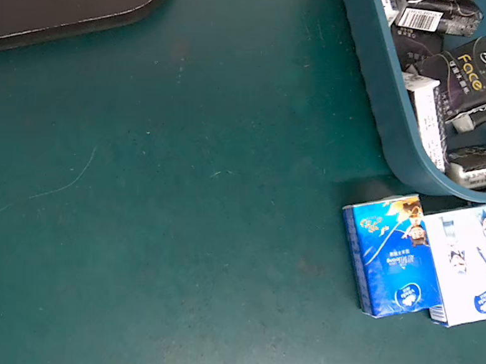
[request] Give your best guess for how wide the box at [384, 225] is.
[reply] 5 centimeters
